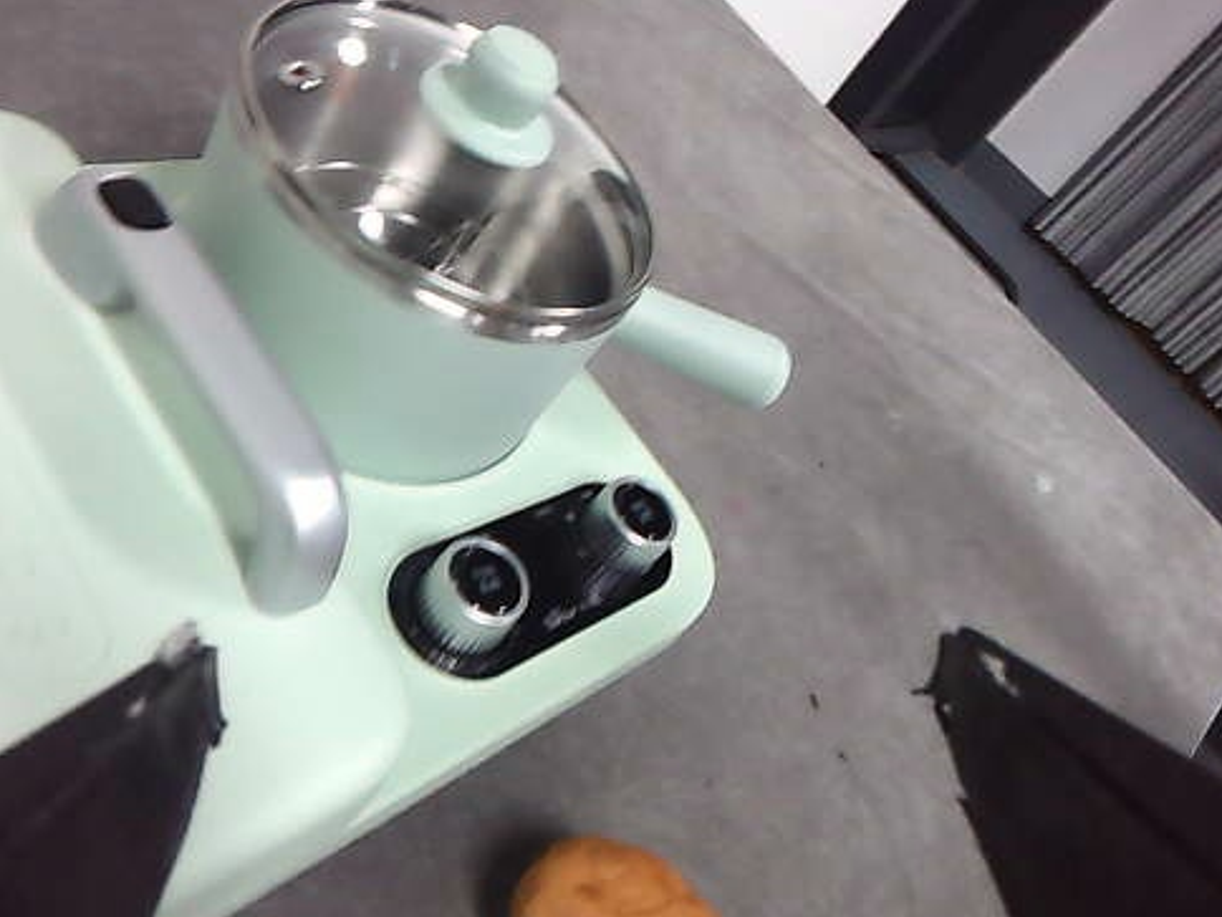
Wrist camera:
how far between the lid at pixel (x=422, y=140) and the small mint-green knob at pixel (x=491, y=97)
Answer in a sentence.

The estimated distance from the small mint-green knob at pixel (x=491, y=97) to the lid at pixel (x=422, y=140) is 1.2 in.

